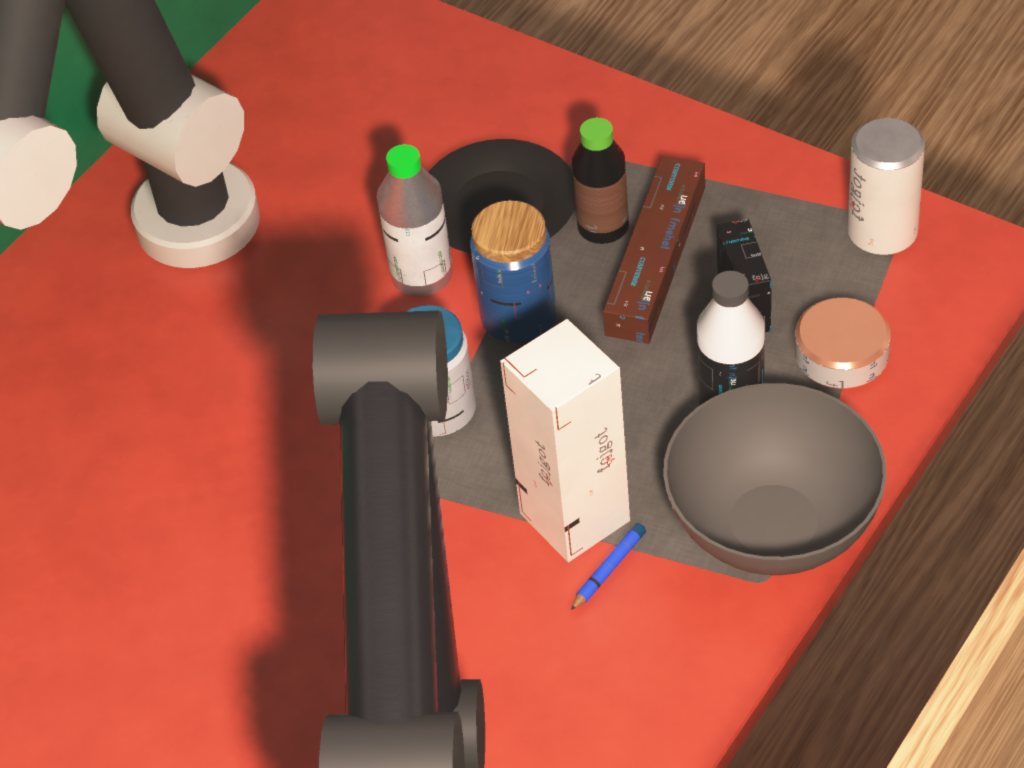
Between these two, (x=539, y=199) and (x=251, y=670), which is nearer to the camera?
(x=251, y=670)

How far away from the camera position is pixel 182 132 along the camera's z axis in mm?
2120

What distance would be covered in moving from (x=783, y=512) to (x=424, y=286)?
1.377 ft

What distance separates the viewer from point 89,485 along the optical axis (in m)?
2.095

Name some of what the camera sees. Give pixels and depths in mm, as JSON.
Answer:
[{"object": "can", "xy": [885, 186], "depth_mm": 2118}, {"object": "bottle", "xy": [600, 184], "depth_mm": 2169}]

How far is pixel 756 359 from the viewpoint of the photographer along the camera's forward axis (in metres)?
1.999

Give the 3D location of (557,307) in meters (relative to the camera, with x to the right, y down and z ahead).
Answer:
(0.043, -0.072, 2.185)

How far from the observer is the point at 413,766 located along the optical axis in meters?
1.380

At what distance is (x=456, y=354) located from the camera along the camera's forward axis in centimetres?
202.9

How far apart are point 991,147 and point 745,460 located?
1.298m

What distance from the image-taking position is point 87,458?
2.115 meters

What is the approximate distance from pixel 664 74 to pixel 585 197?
1.182 metres

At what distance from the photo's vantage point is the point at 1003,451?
285.9 centimetres

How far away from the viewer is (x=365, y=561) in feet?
4.753

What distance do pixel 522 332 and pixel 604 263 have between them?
0.126 metres

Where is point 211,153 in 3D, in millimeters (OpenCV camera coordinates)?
(-279, -214, 2170)

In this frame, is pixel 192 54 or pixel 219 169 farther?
pixel 192 54

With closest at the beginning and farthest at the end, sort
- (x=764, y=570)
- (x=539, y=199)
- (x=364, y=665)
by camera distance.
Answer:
1. (x=364, y=665)
2. (x=764, y=570)
3. (x=539, y=199)
